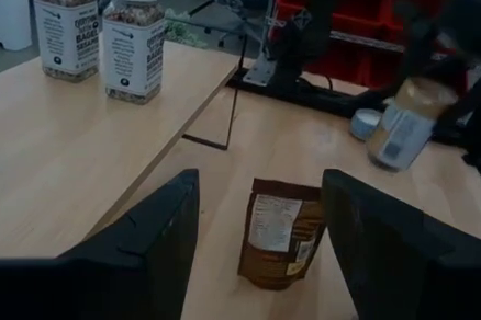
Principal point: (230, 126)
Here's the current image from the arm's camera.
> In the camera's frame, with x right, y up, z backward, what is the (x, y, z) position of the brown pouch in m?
(0.048, -0.087, -0.307)
